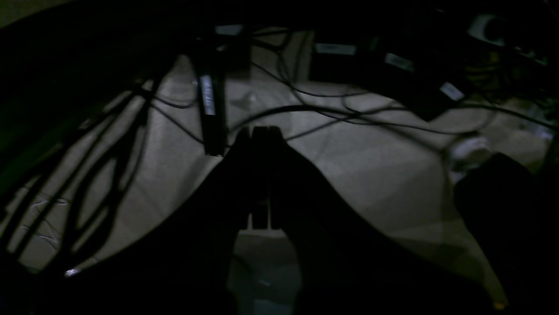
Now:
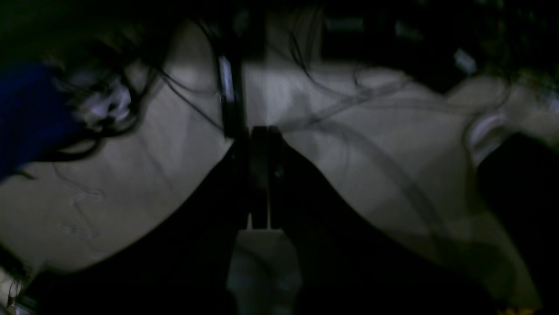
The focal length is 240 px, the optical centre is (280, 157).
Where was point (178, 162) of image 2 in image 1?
[153, 172]
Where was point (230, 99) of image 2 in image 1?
[211, 113]
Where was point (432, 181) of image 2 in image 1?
[409, 194]
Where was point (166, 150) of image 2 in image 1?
[139, 160]
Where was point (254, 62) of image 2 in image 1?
[238, 79]
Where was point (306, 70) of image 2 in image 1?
[294, 90]
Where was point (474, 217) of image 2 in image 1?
[445, 225]
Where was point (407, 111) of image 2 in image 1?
[392, 132]
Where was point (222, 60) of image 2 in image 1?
[202, 73]
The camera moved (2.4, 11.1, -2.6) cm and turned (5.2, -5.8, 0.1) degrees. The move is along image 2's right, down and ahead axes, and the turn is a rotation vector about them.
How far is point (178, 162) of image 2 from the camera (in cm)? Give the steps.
Same point in image 1: (153, 172)
Lens distortion: small
Without the rotation = (153, 172) rotated by (-5.2, 5.8, -0.1) degrees = (182, 193)
Shift in y = 193 - 162 = 31 px
Pixels from centre = 193 - 157 = 36 px
Depth = (focal length * move down - pixels from centre * move ahead) / shift = (240 * 11.1 - 36 * (-2.6)) / 31 = (2664 - (-93.6)) / 31 = 2757.6 / 31 = 89.0 cm
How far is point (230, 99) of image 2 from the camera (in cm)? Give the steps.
Same point in image 1: (211, 113)
Lens distortion: small
Without the rotation = (211, 113) rotated by (-5.2, 5.8, -0.1) degrees = (237, 136)
Shift in y = 136 - 99 = 37 px
Pixels from centre = 136 - 157 = -21 px
Depth = (focal length * move down - pixels from centre * move ahead) / shift = (240 * 11.1 - (-21) * (-2.6)) / 37 = (2664 - 54.6) / 37 = 2609.4 / 37 = 70.5 cm
